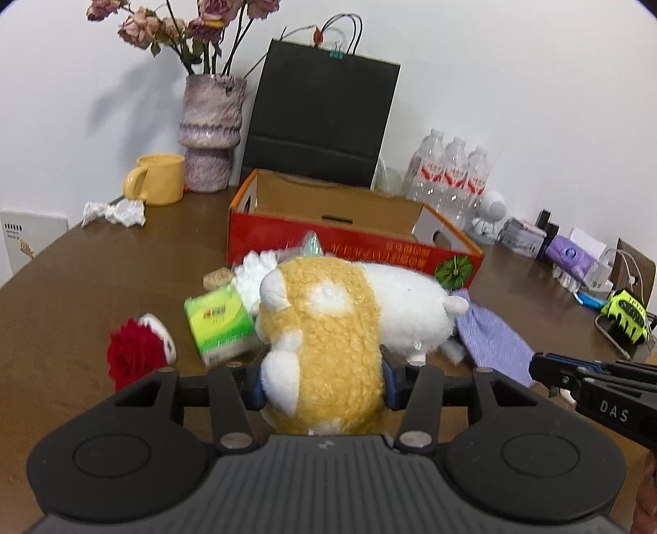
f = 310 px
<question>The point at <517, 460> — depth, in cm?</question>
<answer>Roughly 5cm</answer>
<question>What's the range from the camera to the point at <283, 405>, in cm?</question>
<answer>Roughly 10cm</answer>
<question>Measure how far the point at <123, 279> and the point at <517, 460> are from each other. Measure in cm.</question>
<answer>Roughly 36cm</answer>
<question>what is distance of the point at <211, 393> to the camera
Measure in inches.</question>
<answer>Roughly 3in</answer>
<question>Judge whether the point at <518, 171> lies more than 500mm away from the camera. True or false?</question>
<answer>True</answer>
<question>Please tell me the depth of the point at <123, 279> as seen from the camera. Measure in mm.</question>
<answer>Roughly 288mm</answer>
